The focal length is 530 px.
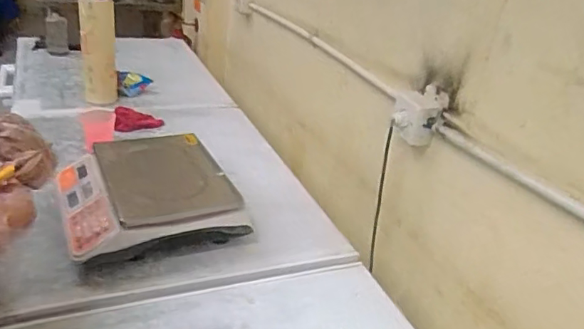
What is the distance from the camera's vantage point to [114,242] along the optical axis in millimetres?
928

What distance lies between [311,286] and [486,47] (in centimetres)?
53.9

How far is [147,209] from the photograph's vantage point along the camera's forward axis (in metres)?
0.99

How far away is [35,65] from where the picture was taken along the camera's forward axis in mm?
1812

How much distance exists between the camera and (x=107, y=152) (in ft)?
3.75

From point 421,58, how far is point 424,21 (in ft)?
0.25

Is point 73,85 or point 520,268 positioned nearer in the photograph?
point 520,268

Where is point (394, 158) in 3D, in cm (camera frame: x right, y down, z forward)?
(22.8, -1.3, 117.3)

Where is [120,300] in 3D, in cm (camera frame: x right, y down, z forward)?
(-29.3, 23.2, 90.7)

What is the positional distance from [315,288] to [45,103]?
1.13 meters

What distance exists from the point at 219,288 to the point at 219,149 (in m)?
0.54

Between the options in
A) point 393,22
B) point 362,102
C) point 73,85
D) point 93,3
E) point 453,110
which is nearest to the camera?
point 453,110

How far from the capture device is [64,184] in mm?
1117

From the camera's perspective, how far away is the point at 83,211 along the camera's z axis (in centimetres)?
100.0

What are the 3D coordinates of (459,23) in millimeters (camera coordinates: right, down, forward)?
(317, -266, 1002)

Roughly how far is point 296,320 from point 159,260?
0.28 m

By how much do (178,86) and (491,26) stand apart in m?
1.20

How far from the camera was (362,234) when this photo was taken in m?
1.54

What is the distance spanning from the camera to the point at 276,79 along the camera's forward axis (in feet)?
5.79

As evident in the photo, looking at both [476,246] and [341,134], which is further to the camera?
[341,134]

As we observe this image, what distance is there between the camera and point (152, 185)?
106.2 cm

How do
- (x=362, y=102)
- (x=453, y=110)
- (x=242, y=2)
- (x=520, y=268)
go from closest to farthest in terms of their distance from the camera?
1. (x=520, y=268)
2. (x=453, y=110)
3. (x=362, y=102)
4. (x=242, y=2)

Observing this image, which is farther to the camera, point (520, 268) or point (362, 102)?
point (362, 102)
